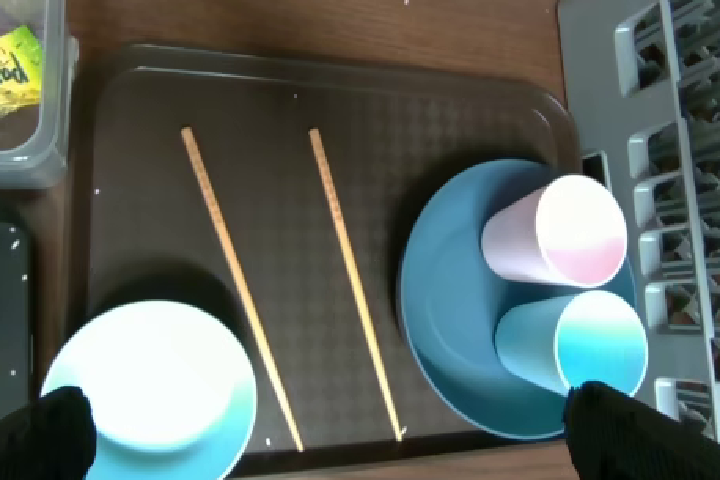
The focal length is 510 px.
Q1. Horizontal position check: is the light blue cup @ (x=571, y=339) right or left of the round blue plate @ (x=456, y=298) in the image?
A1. Right

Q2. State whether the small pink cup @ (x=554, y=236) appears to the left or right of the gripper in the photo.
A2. Right

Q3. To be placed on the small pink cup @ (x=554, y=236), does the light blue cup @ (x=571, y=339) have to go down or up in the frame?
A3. Up

